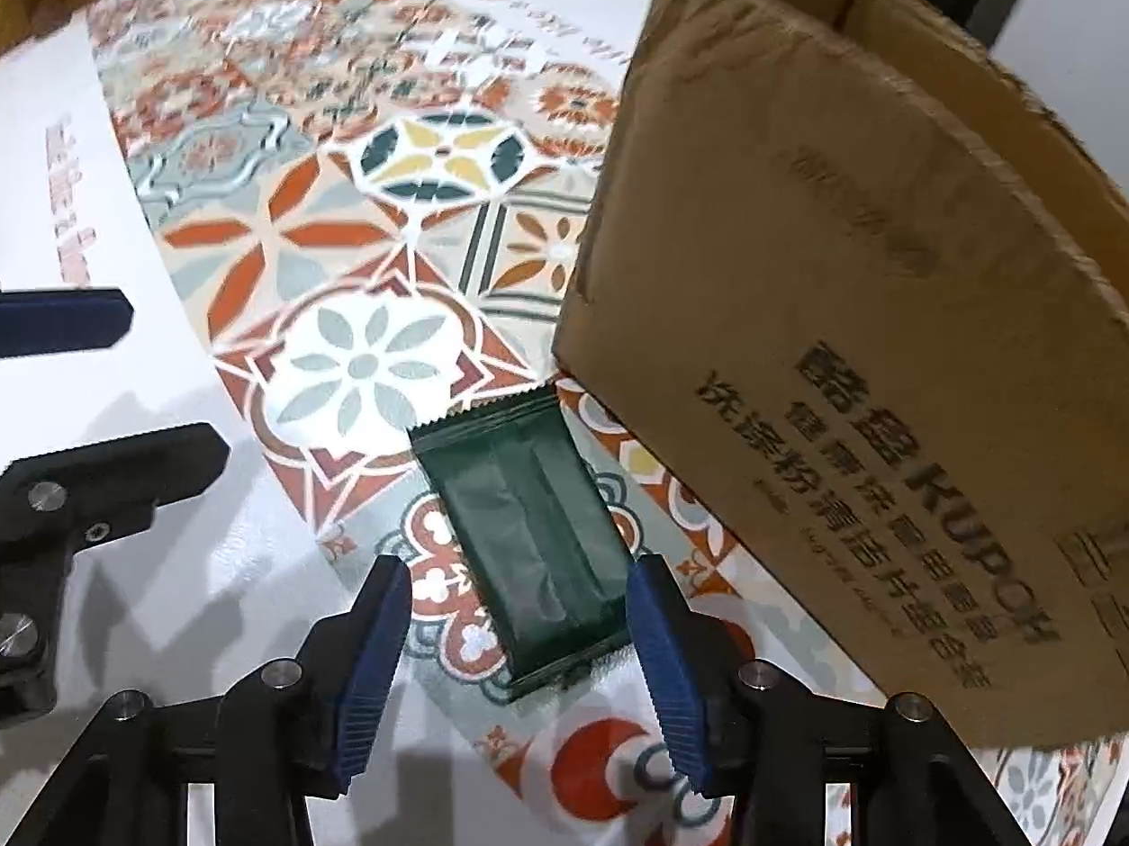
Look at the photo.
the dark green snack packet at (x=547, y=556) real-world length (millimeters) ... 90
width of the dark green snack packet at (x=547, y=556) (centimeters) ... 4.7
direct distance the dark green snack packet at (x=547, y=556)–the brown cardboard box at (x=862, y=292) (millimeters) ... 115
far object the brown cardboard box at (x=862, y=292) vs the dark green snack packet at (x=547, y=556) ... dark green snack packet
